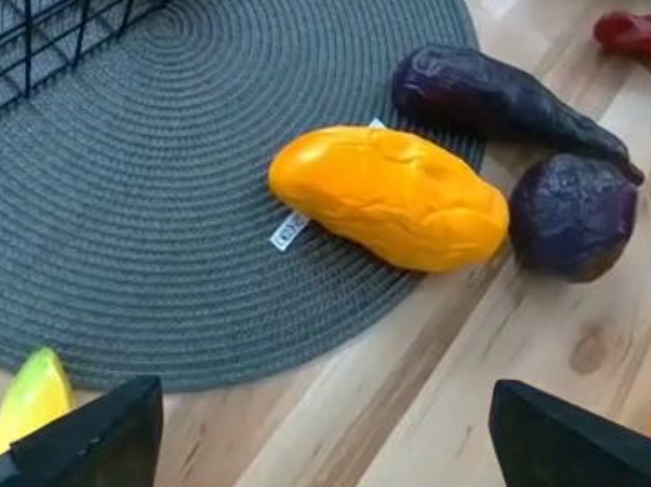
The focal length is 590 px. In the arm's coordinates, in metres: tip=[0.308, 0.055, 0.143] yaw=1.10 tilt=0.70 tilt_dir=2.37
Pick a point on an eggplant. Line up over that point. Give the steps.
Eggplant: pixel (499, 97)
Going straight down, the gripper lands at: (223, 457)
Gap right in the picture ≈ 0.130 m
Gap up in the picture ≈ 0.179 m
Picture right, in the arm's axes = (cos(yaw), sin(yaw)) = (cos(1.10), sin(1.10)) = (0.454, 0.891)
Picture up, in the arm's axes = (-sin(yaw), cos(yaw)) = (-0.891, 0.454)
Move = gap right × picture right + gap up × picture up = 0.130 × (0.454, 0.891) + 0.179 × (-0.891, 0.454) = (-0.100, 0.197) m
Target = tip + move = (0.308, 0.055) + (-0.100, 0.197) = (0.208, 0.252) m
Length of the move = √((-0.100)² + 0.197²) = 0.221 m
Already lined up (within 0.02 m)? 0.221 ≥ 0.02, so no
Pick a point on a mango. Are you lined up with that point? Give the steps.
Mango: pixel (391, 195)
Going straight down, the gripper lands at: (223, 457)
Gap right in the picture ≈ 0.062 m
Gap up in the picture ≈ 0.108 m
Picture right, in the arm's axes = (cos(yaw), sin(yaw)) = (cos(1.10), sin(1.10)) = (0.454, 0.891)
Picture up, in the arm's axes = (-sin(yaw), cos(yaw)) = (-0.891, 0.454)
Move = gap right × picture right + gap up × picture up = 0.062 × (0.454, 0.891) + 0.108 × (-0.891, 0.454) = (-0.068, 0.104) m
Target = tip + move = (0.308, 0.055) + (-0.068, 0.104) = (0.240, 0.159) m
Length of the move = √((-0.068)² + 0.104²) = 0.124 m
Lined up (within 0.02 m)? 0.124 ≥ 0.02, so no
